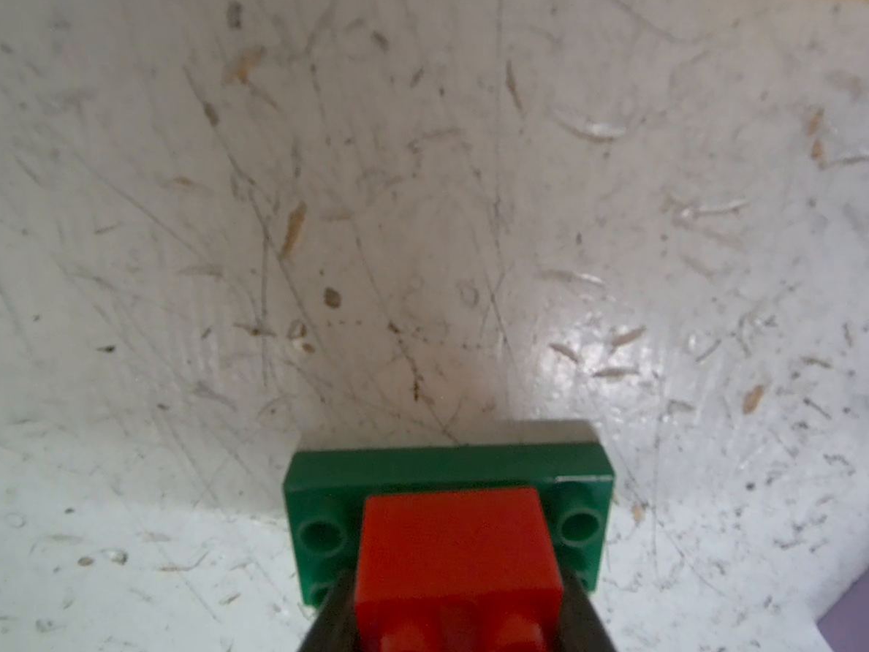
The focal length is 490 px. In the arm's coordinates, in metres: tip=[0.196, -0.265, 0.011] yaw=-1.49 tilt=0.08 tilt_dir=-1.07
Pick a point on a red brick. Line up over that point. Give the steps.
Red brick: at (452, 549)
Going straight down, the gripper lands at: (457, 596)
Offset right in the picture ≈ -0.002 m
Offset up in the picture ≈ 0.022 m
Picture right, in the arm's axes = (cos(yaw), sin(yaw)) = (cos(-1.49), sin(-1.49)) = (0.081, -0.997)
Picture up, in the arm's axes = (-sin(yaw), cos(yaw)) = (0.997, 0.081)
Move = offset right * picture right + offset up * picture up = -0.002 * (0.081, -0.997) + 0.022 * (0.997, 0.081) = (0.022, 0.004) m
Target = tip + move = (0.196, -0.265) + (0.022, 0.004) = (0.218, -0.261) m
Length of the move = sqrt(0.022^2 + 0.004^2) = 0.022 m
Lined up to begin with (within 0.02 m)? 0.022 >= 0.02, so no
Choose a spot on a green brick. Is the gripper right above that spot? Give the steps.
Green brick: at (441, 468)
Going straight down, the gripper lands at: (457, 596)
Offset right in the picture ≈ -0.002 m
Offset up in the picture ≈ 0.023 m
Picture right, in the arm's axes = (cos(yaw), sin(yaw)) = (cos(-1.49), sin(-1.49)) = (0.081, -0.997)
Picture up, in the arm's axes = (-sin(yaw), cos(yaw)) = (0.997, 0.081)
Move = offset right * picture right + offset up * picture up = -0.002 * (0.081, -0.997) + 0.023 * (0.997, 0.081) = (0.023, 0.004) m
Target = tip + move = (0.196, -0.265) + (0.023, 0.004) = (0.219, -0.261) m
Length of the move = sqrt(0.023^2 + 0.004^2) = 0.023 m
Lined up (within 0.02 m)? 0.023 >= 0.02, so no
